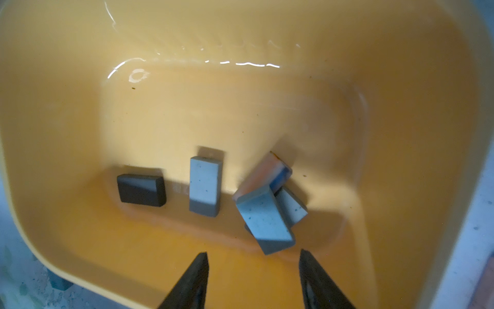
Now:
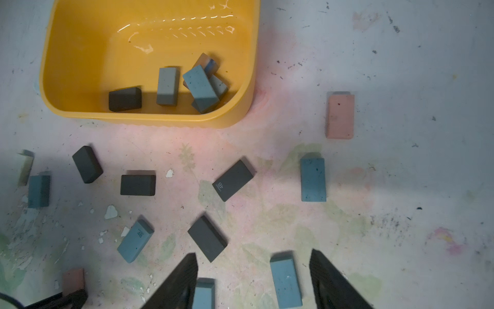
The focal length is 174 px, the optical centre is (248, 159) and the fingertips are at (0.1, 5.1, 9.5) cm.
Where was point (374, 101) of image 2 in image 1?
out of view
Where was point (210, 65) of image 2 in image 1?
[280, 178]
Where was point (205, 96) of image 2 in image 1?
[273, 238]
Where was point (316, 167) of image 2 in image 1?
out of view
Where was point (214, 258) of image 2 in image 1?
out of view
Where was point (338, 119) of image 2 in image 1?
out of view
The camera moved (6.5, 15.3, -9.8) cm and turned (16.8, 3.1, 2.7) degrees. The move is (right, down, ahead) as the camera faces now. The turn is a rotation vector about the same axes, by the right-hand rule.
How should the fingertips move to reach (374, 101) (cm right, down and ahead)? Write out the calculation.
Same point in image 1: out of view, so can't triangulate
Depth ≈ 19.3 cm
Right of the camera ≈ 14.0 cm
Down from the camera ≈ -6.0 cm
From the fingertips = (right, down, depth) − fingertips = (14.0, -6.0, 19.3) − (0.1, 5.1, 9.5) = (13.9, -11.1, 9.8) cm
Between the fingers? no
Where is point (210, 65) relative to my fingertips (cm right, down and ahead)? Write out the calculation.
Same point in image 1: (280, 178)
Lens distortion: small
Without the rotation = (280, 178) rotated by (-16.8, -3.1, -2.7) degrees = (275, 231)
Parallax in y = 231 − 65 = 166 px
Pixels from centre = 231 − 159 = 72 px
Depth = (focal length × move down − pixels from centre × move ahead) ÷ parallax = (174 × 15.3 − 72 × (-9.8)) ÷ 166 = (2662.2 − (-705.6)) ÷ 166 = 3367.8 ÷ 166 = 20.3 cm
Right of the camera ≈ -4.5 cm
Down from the camera ≈ -10.2 cm
From the fingertips = (right, down, depth) − fingertips = (-4.5, -10.2, 20.3) − (0.1, 5.1, 9.5) = (-4.6, -15.3, 10.8) cm
Between the fingers? no
